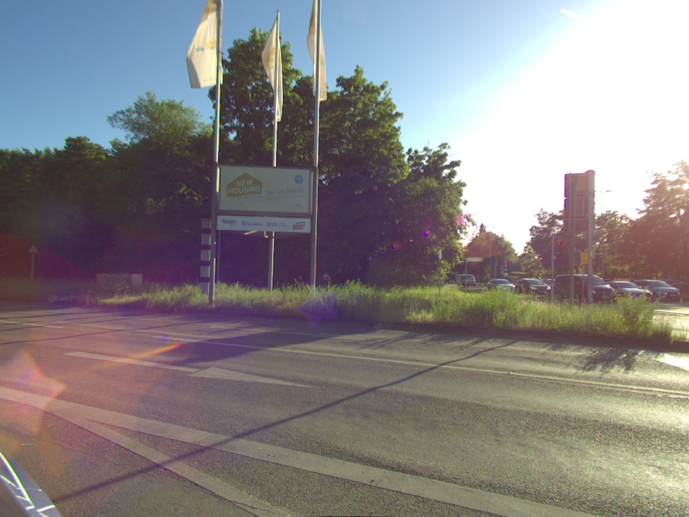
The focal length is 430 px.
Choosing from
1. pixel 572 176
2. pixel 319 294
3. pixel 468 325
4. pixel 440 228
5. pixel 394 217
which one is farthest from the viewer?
pixel 440 228

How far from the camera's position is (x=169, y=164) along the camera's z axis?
38.4m

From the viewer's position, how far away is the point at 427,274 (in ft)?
114

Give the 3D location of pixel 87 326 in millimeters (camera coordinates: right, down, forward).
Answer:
(-6227, 1605, 10525)

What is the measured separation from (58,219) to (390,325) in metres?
40.8

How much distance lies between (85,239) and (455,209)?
33.9 metres

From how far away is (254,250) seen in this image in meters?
33.7

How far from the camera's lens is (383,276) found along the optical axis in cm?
3217

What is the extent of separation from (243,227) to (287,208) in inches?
60.9

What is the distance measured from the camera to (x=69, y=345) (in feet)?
27.0

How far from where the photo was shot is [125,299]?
15.0m

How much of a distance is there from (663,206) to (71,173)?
3338 inches

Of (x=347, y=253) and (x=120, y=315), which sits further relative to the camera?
(x=347, y=253)

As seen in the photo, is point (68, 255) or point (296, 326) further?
point (68, 255)

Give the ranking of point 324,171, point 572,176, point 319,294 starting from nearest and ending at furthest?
point 319,294 → point 572,176 → point 324,171

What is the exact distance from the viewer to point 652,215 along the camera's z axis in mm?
71259

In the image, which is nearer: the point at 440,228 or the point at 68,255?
the point at 440,228

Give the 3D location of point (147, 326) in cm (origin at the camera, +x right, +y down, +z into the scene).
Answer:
(-485, 163, 1068)

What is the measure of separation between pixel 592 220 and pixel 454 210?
439 inches

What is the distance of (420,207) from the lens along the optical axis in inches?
1254

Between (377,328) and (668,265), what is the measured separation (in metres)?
86.8

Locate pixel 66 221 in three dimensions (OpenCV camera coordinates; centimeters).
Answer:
(-2593, -335, 4062)

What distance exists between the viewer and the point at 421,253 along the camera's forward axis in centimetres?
3177
